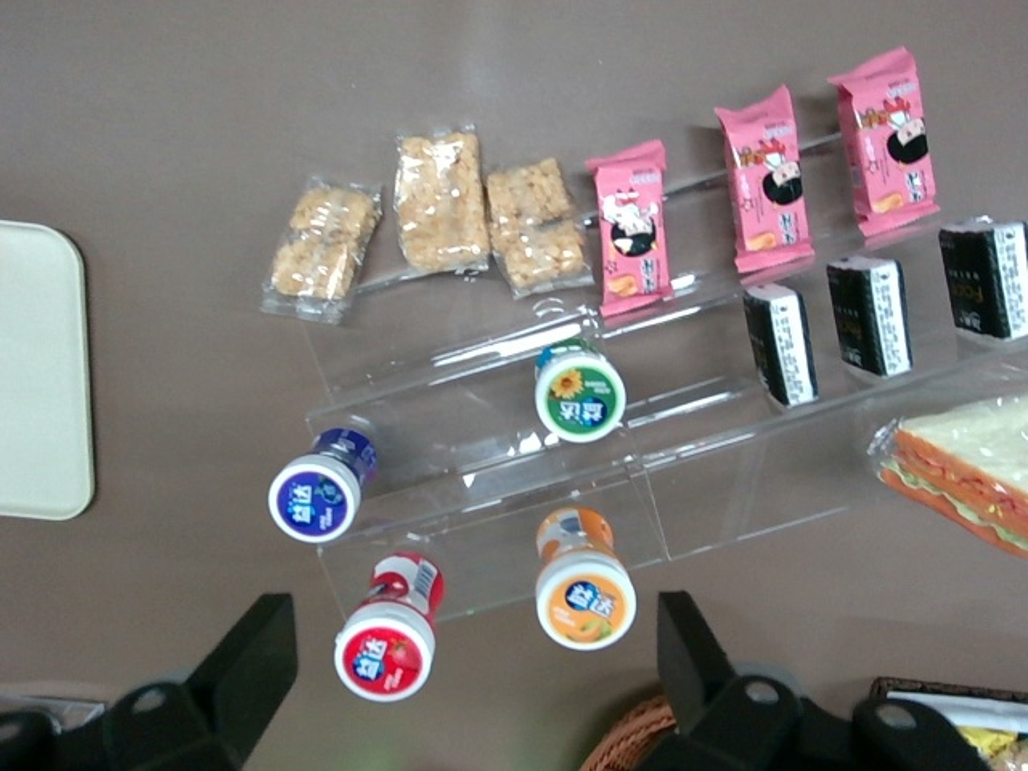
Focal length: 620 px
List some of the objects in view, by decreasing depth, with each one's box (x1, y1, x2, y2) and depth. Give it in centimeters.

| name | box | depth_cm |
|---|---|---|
| brown wicker basket | [580, 696, 676, 771] | 58.5 |
| white plastic tray | [0, 220, 93, 520] | 55.8 |
| clear acrylic shelf | [307, 137, 1026, 618] | 54.7 |
| pink snack package | [586, 140, 671, 316] | 45.3 |
| pink snack package | [715, 85, 813, 273] | 44.7 |
| pink snack package | [829, 48, 938, 236] | 44.2 |
| wrapped sandwich | [879, 394, 1028, 557] | 35.3 |
| red and white bottle | [334, 553, 445, 702] | 34.7 |
| orange and white bottle | [536, 506, 636, 651] | 34.1 |

